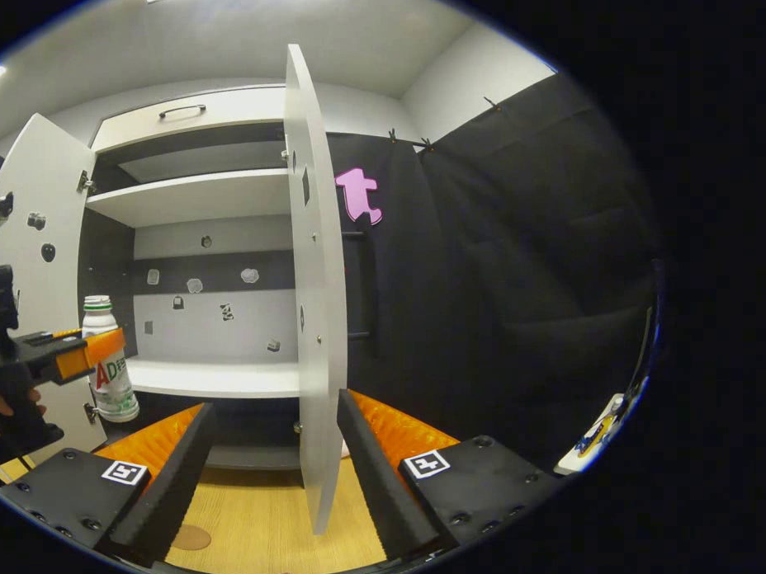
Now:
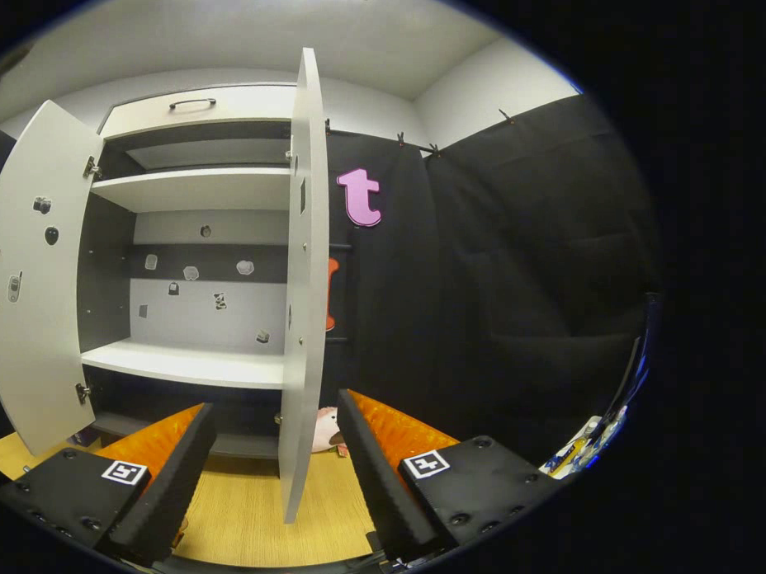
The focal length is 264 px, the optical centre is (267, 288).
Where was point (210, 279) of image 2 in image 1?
[215, 291]
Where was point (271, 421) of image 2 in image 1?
[290, 430]
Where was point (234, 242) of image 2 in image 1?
[236, 250]
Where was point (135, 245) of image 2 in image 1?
[136, 260]
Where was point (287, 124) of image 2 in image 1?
[280, 124]
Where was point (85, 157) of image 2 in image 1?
[78, 171]
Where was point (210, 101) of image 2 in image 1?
[199, 107]
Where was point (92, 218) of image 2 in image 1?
[90, 234]
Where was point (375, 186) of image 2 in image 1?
[372, 185]
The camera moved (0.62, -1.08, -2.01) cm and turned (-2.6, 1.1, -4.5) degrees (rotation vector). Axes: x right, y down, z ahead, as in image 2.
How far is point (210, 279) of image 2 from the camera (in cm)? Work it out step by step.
Match in image 1: (215, 291)
Lens distortion: small
Without the rotation = (215, 291) rotated by (2.6, -1.1, 4.5) degrees = (210, 275)
Shift in y = 275 - 279 = -4 px, too small to triangulate
Depth by eye ≈ 79.7 cm
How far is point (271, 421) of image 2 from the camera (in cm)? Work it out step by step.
Match in image 1: (290, 430)
Lens distortion: too large to triangulate
Depth by eye ≈ 65.7 cm
